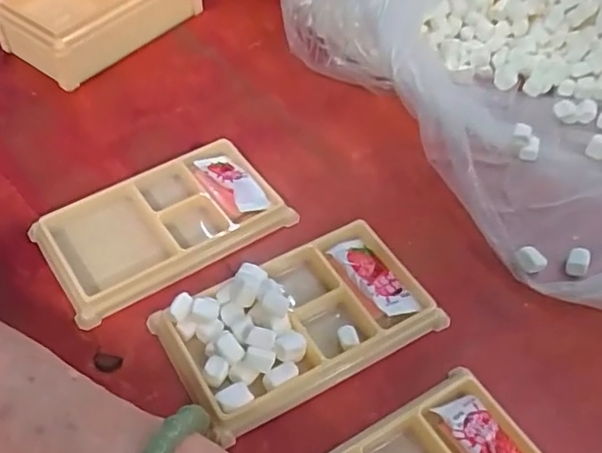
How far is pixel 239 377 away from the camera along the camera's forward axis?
281 millimetres

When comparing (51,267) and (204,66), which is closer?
(51,267)

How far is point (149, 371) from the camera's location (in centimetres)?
29.7

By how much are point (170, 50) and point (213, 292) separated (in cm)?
22.7

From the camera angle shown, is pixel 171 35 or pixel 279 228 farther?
pixel 171 35

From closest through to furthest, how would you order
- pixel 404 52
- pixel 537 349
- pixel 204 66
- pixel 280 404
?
pixel 280 404, pixel 537 349, pixel 404 52, pixel 204 66

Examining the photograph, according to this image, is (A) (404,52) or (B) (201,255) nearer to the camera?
(B) (201,255)

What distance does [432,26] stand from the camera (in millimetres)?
466

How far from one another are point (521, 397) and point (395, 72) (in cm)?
21.0

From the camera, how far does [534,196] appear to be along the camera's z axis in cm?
36.4

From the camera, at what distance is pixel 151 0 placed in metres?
0.449

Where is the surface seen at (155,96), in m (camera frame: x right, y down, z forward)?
(-0.104, -0.092, 0.420)

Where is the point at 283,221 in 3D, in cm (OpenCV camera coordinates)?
(-1.1, -0.3, 35.1)

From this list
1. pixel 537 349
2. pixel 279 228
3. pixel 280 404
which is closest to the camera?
pixel 280 404

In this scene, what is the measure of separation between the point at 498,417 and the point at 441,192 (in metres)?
0.143

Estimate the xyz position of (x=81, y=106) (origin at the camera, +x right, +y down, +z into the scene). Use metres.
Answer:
(-0.155, -0.084, 0.412)

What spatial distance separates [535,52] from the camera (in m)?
0.456

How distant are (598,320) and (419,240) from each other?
0.329 ft

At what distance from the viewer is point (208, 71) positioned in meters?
0.443

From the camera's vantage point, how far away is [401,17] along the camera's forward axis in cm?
39.1

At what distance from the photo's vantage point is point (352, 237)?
13.46 inches

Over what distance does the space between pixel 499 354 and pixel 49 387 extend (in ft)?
0.722

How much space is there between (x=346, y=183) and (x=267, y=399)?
0.513 ft
